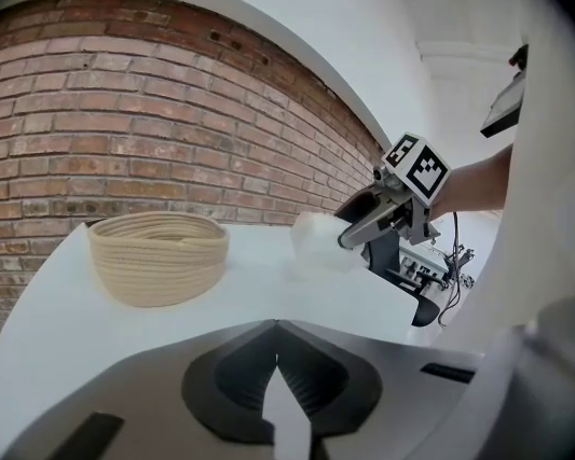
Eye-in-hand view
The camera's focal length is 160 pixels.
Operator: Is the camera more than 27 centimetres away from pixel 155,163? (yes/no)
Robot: Yes
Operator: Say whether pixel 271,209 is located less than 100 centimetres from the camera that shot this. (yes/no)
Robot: Yes
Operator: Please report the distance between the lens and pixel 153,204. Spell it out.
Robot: Thirty-nine centimetres
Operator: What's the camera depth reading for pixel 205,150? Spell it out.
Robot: Forty-four centimetres
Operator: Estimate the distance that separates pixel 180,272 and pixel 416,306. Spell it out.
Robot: Fifty-four centimetres
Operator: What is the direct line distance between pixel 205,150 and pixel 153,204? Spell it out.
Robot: Twenty-two centimetres
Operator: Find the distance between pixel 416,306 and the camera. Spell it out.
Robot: Thirty-five centimetres
